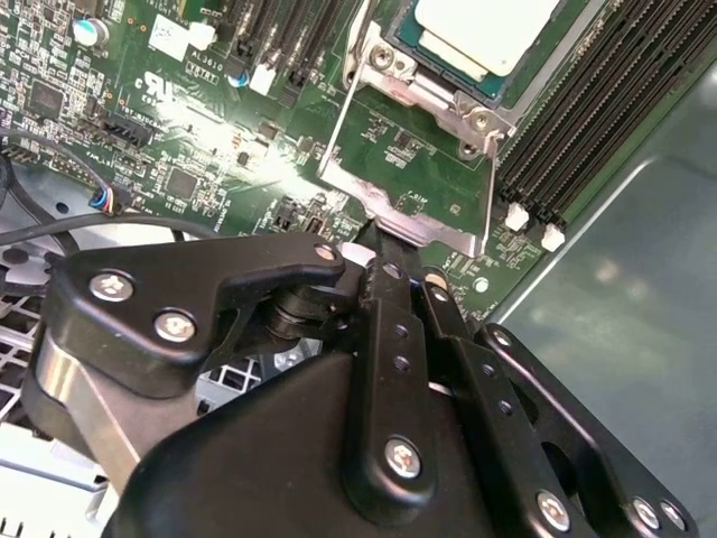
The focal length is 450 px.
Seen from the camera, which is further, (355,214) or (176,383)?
(355,214)

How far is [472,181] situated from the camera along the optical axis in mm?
194

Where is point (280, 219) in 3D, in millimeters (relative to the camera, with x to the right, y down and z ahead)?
(-34, -22, 201)

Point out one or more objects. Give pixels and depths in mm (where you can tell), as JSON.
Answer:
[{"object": "cpu cover", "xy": [417, 220]}, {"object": "pale cpu", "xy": [482, 34], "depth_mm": 156}]

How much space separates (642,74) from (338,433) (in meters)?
0.182

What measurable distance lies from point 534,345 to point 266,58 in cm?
16.2

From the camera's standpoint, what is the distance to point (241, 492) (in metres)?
0.054

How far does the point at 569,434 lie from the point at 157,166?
179mm

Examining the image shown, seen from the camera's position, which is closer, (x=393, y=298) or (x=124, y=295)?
(x=124, y=295)

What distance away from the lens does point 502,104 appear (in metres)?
0.175

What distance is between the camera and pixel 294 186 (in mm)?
194

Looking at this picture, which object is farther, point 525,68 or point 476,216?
point 476,216

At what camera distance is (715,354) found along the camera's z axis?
0.140m

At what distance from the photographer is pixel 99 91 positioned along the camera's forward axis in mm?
172

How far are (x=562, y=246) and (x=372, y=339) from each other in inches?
6.06

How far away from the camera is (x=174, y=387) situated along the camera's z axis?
2.66 inches

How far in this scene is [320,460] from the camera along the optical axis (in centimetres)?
6.4

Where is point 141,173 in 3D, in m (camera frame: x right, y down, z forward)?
(-0.092, -0.040, 0.190)
